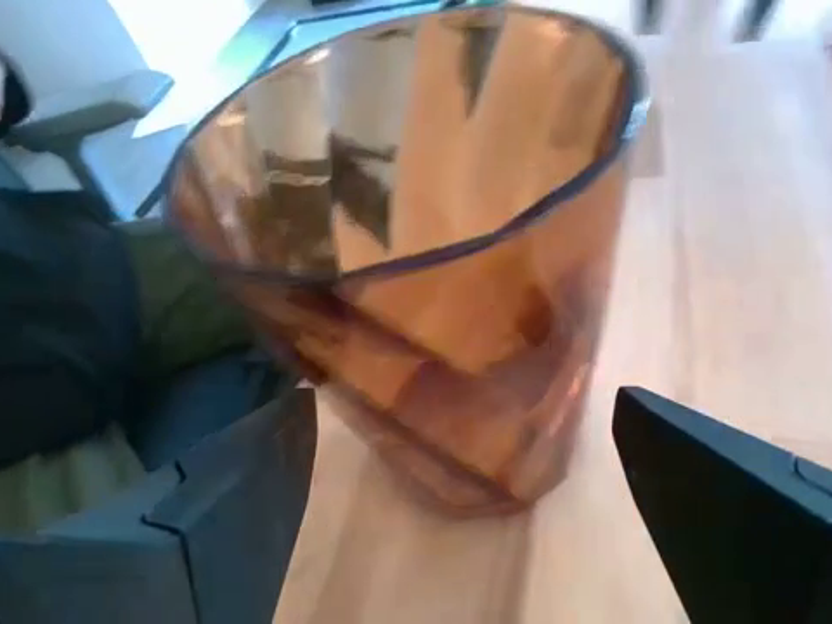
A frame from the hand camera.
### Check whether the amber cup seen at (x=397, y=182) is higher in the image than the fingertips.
yes

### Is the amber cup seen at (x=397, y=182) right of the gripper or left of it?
left

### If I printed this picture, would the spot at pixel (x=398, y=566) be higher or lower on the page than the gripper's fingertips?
lower

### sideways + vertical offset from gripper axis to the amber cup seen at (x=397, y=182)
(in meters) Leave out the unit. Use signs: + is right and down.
(-0.02, -0.04)

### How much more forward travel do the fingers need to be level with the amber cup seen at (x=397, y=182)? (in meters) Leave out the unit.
0.06

